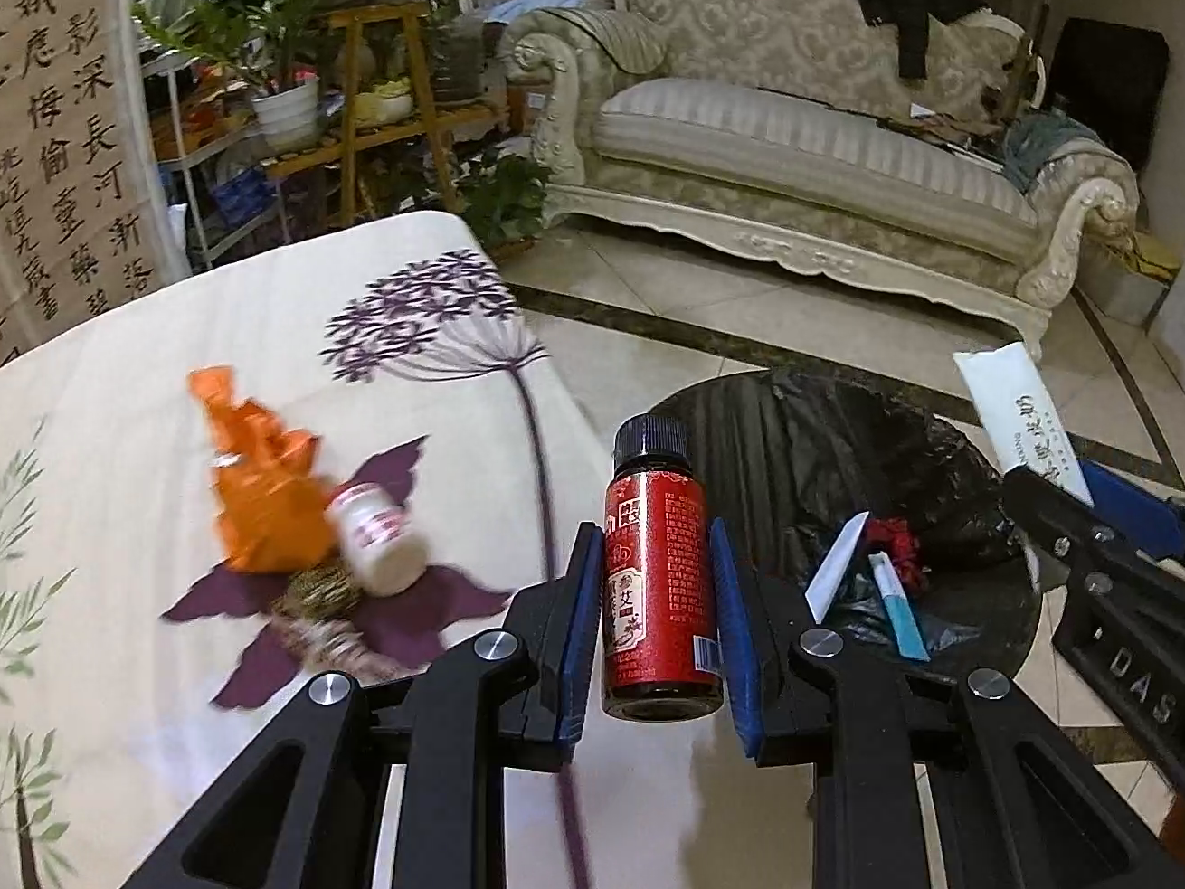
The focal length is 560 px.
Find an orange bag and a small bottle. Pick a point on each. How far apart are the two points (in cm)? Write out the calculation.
Orange bag: at (275, 527), depth ≈ 13.3 cm
Small bottle: at (661, 646), depth ≈ 9.2 cm
Gap across the image ≈ 11.4 cm
Depth gap = 13.3 - 9.2 = 4.1 cm
Straight-line distance = √(gap across the image² + depth gap²) = √(11.4² + 4.1²) = 12.1 cm
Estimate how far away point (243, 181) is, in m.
0.996
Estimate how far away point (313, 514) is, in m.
0.145
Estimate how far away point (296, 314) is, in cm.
26.7
